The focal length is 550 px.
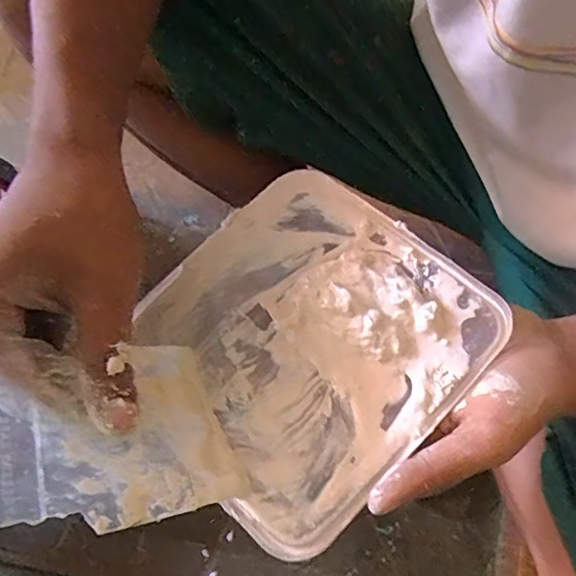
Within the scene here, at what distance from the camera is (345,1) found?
41.9 cm

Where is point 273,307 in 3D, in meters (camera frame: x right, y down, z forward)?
(-0.007, 0.011, 0.295)

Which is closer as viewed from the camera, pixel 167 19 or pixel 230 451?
pixel 230 451

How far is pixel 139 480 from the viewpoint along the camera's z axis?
8.96 inches

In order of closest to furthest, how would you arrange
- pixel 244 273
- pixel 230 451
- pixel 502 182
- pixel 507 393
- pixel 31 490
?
pixel 31 490 → pixel 507 393 → pixel 230 451 → pixel 244 273 → pixel 502 182

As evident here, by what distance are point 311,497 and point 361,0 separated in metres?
0.35

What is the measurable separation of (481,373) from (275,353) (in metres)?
0.10

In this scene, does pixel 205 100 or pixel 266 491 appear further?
pixel 205 100

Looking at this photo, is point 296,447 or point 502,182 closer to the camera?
point 296,447

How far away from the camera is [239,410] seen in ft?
0.89

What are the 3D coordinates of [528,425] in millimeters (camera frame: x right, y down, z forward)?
(107, 61, 227)

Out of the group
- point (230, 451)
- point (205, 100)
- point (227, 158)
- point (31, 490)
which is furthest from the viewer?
point (227, 158)

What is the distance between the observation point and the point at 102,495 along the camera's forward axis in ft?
0.71

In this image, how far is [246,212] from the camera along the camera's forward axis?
12.72 inches

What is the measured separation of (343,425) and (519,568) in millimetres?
386

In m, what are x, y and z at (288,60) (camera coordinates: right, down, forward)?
(0.003, -0.164, 0.429)

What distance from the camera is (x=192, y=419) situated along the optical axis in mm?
263

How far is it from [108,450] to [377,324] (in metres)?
0.13

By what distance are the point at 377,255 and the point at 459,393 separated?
0.09 m

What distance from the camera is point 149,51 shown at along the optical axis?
397 millimetres

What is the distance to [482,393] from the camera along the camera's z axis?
23.6cm

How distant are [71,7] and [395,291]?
0.26 metres

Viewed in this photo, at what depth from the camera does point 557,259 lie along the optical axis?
366 mm
